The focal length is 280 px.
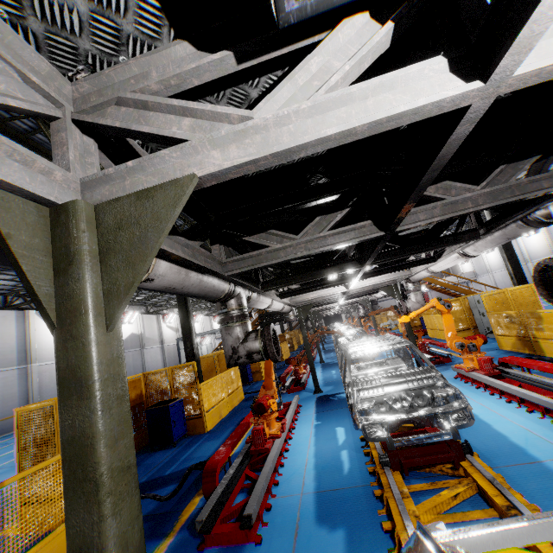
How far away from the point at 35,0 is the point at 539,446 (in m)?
7.18

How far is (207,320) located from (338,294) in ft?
139

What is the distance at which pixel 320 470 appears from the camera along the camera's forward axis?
5074 millimetres

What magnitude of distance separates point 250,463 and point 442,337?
15.3 meters

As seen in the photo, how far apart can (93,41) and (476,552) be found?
2.68 m

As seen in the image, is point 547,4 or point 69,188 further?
point 69,188

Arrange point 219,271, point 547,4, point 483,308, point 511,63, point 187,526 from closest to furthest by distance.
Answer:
point 547,4, point 511,63, point 219,271, point 187,526, point 483,308

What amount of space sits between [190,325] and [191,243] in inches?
378

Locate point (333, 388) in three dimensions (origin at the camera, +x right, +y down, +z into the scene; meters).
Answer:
(2.23, 4.40, 10.88)

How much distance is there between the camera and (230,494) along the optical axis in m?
4.42

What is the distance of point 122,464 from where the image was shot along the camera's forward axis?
113 cm

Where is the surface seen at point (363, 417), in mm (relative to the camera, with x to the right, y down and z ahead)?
(1397, 2273, 4449)

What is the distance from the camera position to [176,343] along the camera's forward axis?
115 feet

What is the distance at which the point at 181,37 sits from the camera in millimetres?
1450

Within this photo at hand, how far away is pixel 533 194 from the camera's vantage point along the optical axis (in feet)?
9.37

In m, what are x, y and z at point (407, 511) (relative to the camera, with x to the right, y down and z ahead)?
(1.53, 2.76, 3.24)

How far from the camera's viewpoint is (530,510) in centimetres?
294

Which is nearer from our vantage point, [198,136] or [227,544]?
[198,136]

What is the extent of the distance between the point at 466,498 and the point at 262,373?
13.9 meters

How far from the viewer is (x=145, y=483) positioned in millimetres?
6176

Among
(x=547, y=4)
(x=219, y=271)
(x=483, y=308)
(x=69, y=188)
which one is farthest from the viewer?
(x=483, y=308)

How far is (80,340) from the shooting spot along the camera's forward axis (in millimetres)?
1146

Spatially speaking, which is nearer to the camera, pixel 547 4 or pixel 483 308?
pixel 547 4
